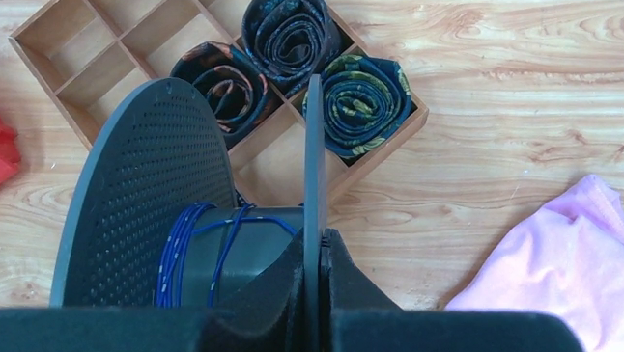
[request] How far does the camera sit from the spool at (154, 169), in cm? Round it. Leave out the unit.
[reply] 15
[request] Give the depth of the surface at (598, 17) relative to the camera. Use cm. Round it. Leave out the unit.
[reply] 39
[request] between the surface at (579, 268) and the surface at (156, 60) which is further from camera
[reply] surface at (156, 60)
[request] How distant is the surface at (297, 58) from the spool at (154, 169), in cm? Round it. Leave out the unit.
[reply] 28
[request] From where this photo was taken, how far away is the surface at (535, 121), in cm? Round it. Leave out the unit.
[reply] 38
[request] Camera-to-surface at (534, 170) range, in cm? Round it. Leave out the unit.
[reply] 37
[request] Report the depth value at the surface at (297, 58). Use cm. Round it. Leave out the unit.
[reply] 41
[request] What distance separates the surface at (583, 149) from the camera, in cm? Round it. Leave out the unit.
[reply] 37
